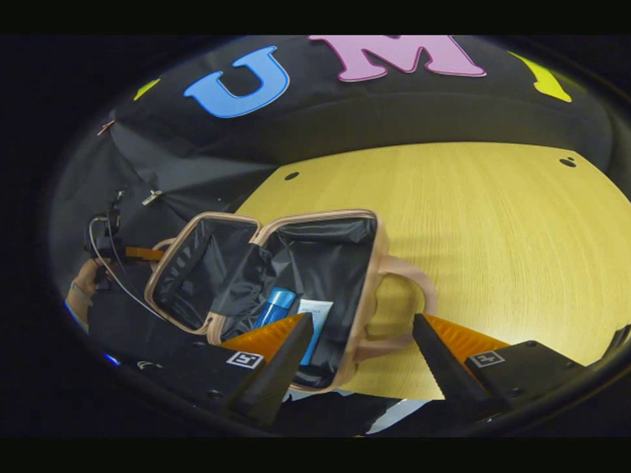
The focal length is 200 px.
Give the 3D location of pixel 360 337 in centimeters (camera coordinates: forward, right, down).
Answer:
(18.5, 4.4, 12.4)

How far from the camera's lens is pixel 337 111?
1.580ft

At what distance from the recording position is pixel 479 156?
0.346 m

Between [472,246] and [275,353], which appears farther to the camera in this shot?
[472,246]

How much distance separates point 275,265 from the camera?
0.355 metres

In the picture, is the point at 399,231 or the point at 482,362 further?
the point at 399,231

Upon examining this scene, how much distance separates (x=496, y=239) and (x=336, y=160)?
1.796 feet

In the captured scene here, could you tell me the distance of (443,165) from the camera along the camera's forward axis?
0.380m

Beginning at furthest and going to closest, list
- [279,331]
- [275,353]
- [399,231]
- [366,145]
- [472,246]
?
[366,145] > [399,231] > [472,246] > [279,331] > [275,353]

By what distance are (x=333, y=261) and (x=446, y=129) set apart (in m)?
0.556

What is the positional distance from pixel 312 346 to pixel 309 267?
0.146m

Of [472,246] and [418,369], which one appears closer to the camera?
[418,369]

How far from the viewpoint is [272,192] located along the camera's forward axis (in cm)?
66.1

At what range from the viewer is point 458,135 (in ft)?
1.337

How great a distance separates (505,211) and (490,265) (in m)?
0.142

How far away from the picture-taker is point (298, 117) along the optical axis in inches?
21.28

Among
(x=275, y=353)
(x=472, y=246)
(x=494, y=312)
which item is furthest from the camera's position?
(x=472, y=246)

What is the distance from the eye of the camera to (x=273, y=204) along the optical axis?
592 millimetres

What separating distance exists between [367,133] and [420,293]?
0.563 metres

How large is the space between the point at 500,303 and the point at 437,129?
1.851ft

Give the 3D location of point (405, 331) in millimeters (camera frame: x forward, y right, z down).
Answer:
(200, 107, 133)

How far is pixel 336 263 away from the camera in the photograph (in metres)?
0.304

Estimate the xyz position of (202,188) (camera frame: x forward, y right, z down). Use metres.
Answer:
(0.594, -0.420, -0.199)
